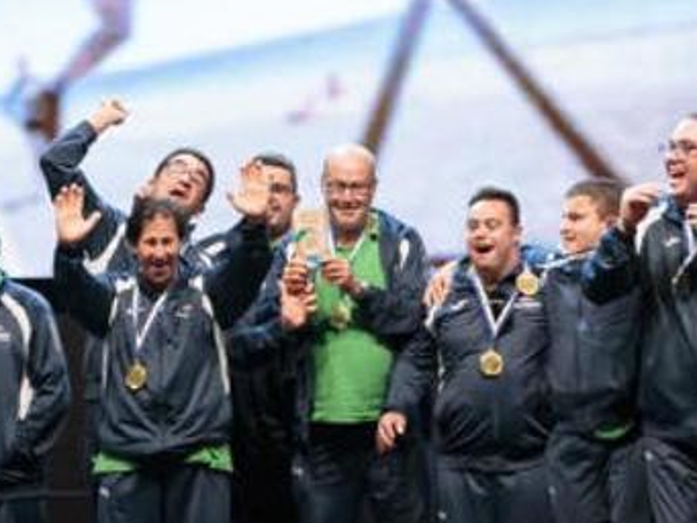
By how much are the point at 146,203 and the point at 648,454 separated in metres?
1.58

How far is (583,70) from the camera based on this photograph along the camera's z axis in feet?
38.0

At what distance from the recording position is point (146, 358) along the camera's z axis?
707cm

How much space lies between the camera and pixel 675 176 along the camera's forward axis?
268 inches

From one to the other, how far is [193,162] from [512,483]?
1.42 meters

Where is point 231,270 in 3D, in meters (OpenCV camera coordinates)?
(-0.32, 0.03, 6.99)

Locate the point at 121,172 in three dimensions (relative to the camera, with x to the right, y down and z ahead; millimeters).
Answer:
(-1049, -411, 11633)

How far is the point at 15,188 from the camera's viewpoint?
11530mm

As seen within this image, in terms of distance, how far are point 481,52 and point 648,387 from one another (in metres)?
5.03

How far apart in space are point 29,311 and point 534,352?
1538 millimetres

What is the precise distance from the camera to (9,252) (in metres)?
11.5

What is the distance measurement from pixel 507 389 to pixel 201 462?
0.97m

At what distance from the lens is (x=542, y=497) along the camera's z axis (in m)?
7.41

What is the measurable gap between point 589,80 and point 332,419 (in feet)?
14.5

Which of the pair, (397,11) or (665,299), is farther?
(397,11)

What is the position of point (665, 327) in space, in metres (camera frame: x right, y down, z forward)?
(0.85, 0.18, 6.79)

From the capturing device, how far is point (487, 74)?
11616 millimetres

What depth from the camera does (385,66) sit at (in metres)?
11.7

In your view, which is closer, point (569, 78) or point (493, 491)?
point (493, 491)

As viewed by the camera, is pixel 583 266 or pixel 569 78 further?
pixel 569 78

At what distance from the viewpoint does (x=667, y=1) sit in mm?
11600
